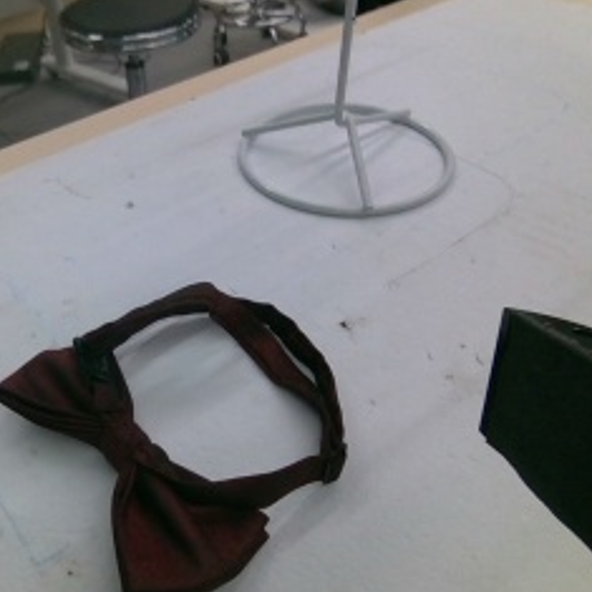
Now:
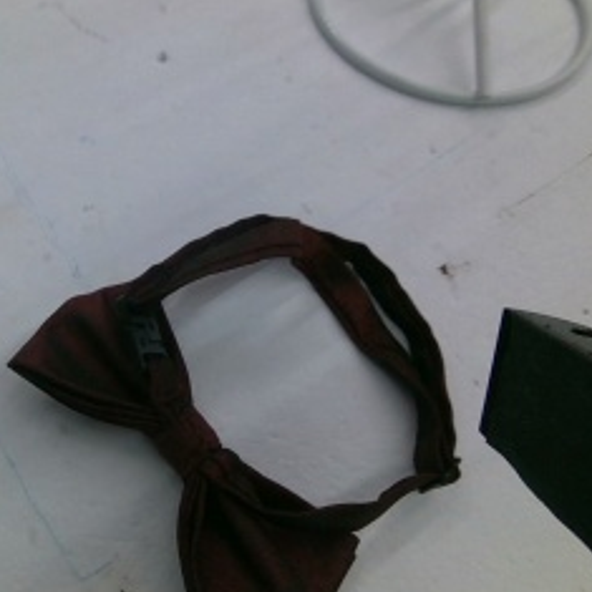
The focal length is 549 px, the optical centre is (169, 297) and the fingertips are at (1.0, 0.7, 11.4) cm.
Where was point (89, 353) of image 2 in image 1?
[53, 384]
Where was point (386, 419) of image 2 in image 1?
[296, 431]
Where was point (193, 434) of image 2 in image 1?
[127, 433]
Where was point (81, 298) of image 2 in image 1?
[52, 352]
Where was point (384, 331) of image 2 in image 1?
[293, 367]
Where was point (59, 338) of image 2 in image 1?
[31, 374]
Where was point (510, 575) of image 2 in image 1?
[408, 549]
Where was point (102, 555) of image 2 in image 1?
[55, 544]
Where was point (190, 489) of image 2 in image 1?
[122, 474]
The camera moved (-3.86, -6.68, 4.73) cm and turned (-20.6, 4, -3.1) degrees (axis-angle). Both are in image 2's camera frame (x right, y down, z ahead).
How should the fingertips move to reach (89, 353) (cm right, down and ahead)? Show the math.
Same point in image 1: (53, 384)
Lens distortion: small
Without the rotation = (53, 384) rotated by (20.6, -4, 3.1) degrees = (11, 176)
Disparity in y = 176 − 353 = -177 px
Pixels from centre = 176 − 297 = -121 px
Depth = (focal length × move down − pixels from centre × move ahead) ÷ disparity = (549 × (-6.68) − (-121) × 4.73) ÷ (-177) = (-3667.32 − (-572.33)) ÷ (-177) = -3094.99 ÷ (-177) = 17.5 cm
Right of the camera = (x − centre x) × depth ÷ focal length = (89 − 169) × 17.5 ÷ 549 = -2.6 cm
Down from the camera = (y − centre y) × depth ÷ focal length = (353 − 297) × 17.5 ÷ 549 = 1.8 cm
Offset = (right, down, depth) − fingertips = (-2.6, 1.8, 17.5) − (1.0, 0.7, 11.4) = (-3.6, 1.1, 6.1) cm
Between the fingers? no
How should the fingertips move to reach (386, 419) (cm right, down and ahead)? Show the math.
Same point in image 1: (296, 431)
Lens distortion: small
Without the rotation = (296, 431) rotated by (20.6, -4, 3.1) degrees = (252, 236)
Disparity in y = 236 − 419 = -183 px
Pixels from centre = 236 − 297 = -61 px
Depth = (focal length × move down − pixels from centre × move ahead) ÷ disparity = (549 × (-6.68) − (-61) × 4.73) ÷ (-183) = (-3667.32 − (-288.53)) ÷ (-183) = -3378.79 ÷ (-183) = 18.5 cm
Right of the camera = (x − centre x) × depth ÷ focal length = (386 − 169) × 18.5 ÷ 549 = 7.3 cm
Down from the camera = (y − centre y) × depth ÷ focal length = (419 − 297) × 18.5 ÷ 549 = 4.1 cm
Offset = (right, down, depth) − fingertips = (7.3, 4.1, 18.5) − (1.0, 0.7, 11.4) = (6.3, 3.4, 7.1) cm
Between the fingers? no
